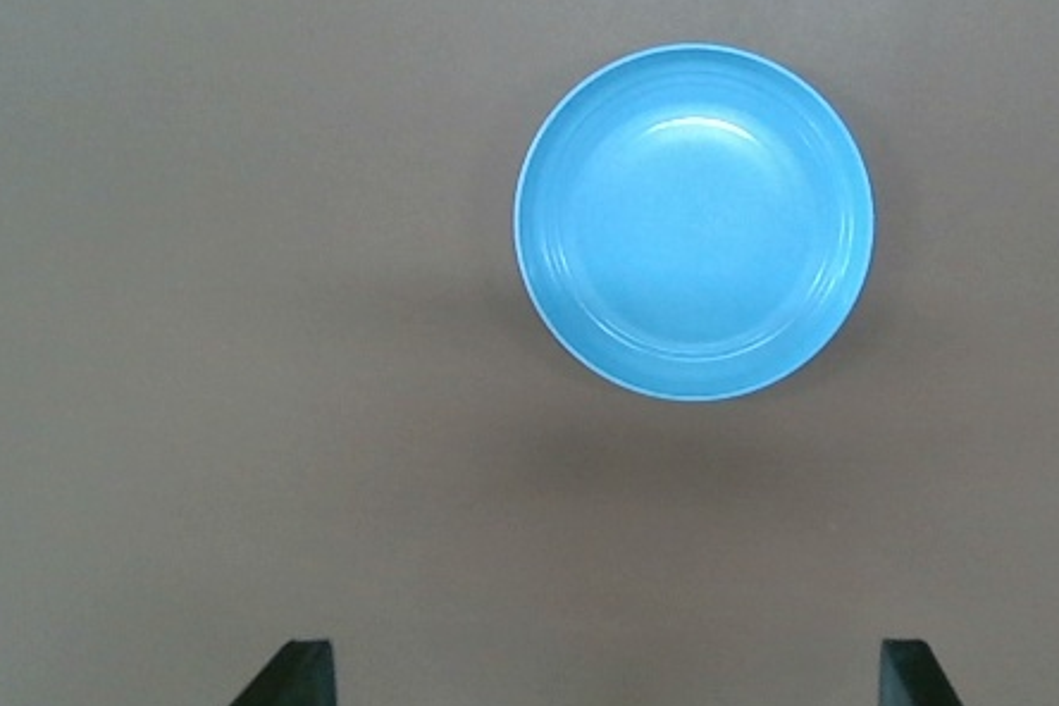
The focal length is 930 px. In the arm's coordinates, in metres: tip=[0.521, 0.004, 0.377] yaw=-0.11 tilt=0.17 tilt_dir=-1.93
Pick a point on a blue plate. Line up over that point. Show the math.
Blue plate: pixel (695, 194)
Going straight down, the gripper lands at: (676, 256)
Gap right in the picture ≈ 0.010 m
Gap up in the picture ≈ 0.035 m
Picture right, in the arm's axes = (cos(yaw), sin(yaw)) = (cos(-0.11), sin(-0.11)) = (0.994, -0.110)
Picture up, in the arm's axes = (-sin(yaw), cos(yaw)) = (0.110, 0.994)
Move = gap right × picture right + gap up × picture up = 0.010 × (0.994, -0.110) + 0.035 × (0.110, 0.994) = (0.014, 0.034) m
Target = tip + move = (0.521, 0.004) + (0.014, 0.034) = (0.535, 0.038) m
Length of the move = √(0.014² + 0.034²) = 0.037 m
Lined up before moving (within 0.02 m)? 0.037 ≥ 0.02, so no
